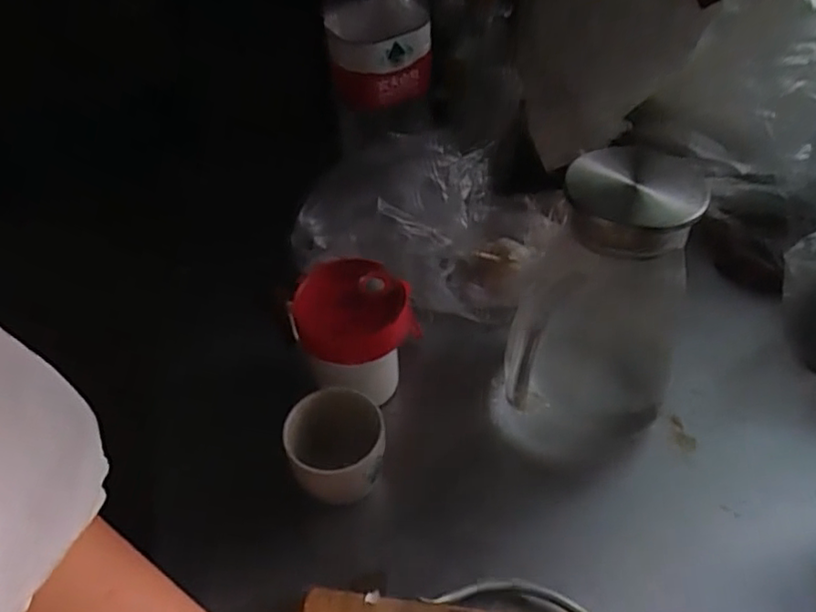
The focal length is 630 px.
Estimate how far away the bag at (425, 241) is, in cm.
65.2
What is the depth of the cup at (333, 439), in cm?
50.0
